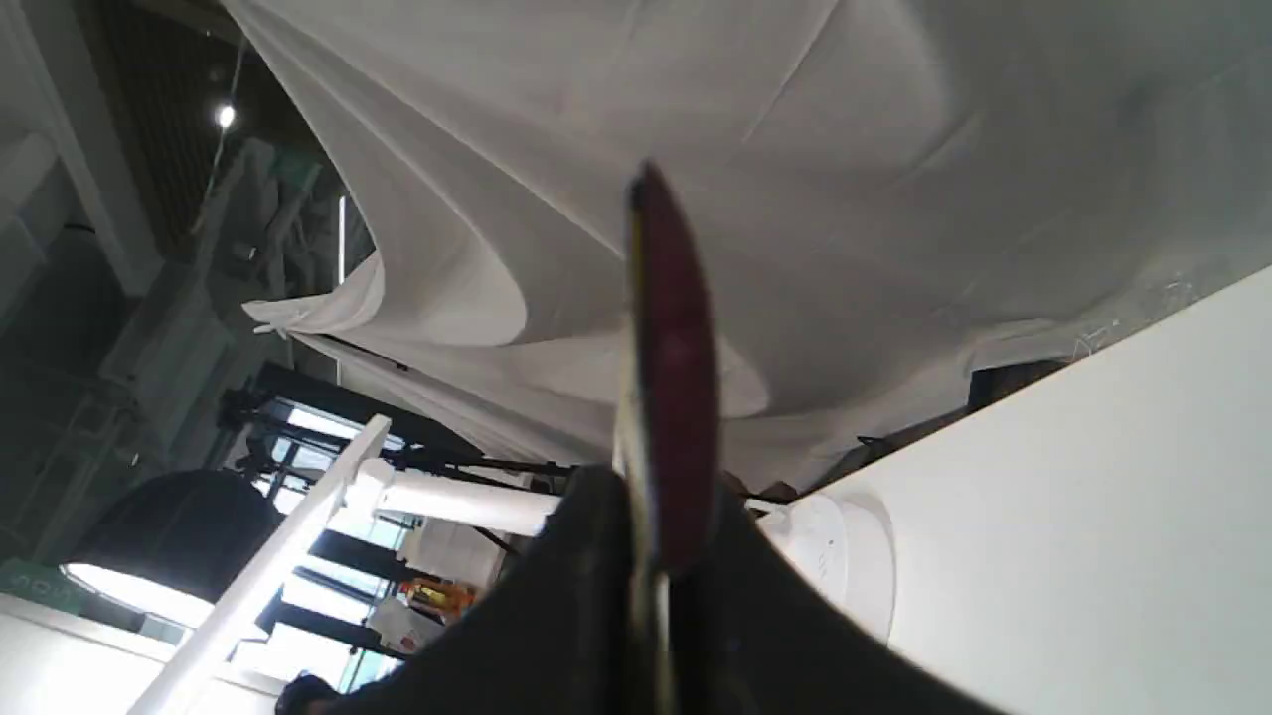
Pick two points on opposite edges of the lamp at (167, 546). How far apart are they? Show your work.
Physical span ≈ 66.1 cm
Opposite edges: (123, 604), (225, 473)
Span in pixels = sqrt((225 - 123)^2 + (604 - 473)^2) = 166 px
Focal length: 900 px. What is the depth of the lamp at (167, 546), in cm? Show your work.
Depth = focal length * physical span / span in pixels = 900 * 66.1 / 166 = 358.4 cm
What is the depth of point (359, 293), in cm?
264.2
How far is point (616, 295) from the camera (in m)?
2.266
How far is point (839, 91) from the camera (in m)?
1.396
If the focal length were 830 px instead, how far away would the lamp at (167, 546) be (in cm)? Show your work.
Depth = focal length * physical span / span in pixels = 830 * 66.1 / 166 = 330.5 cm
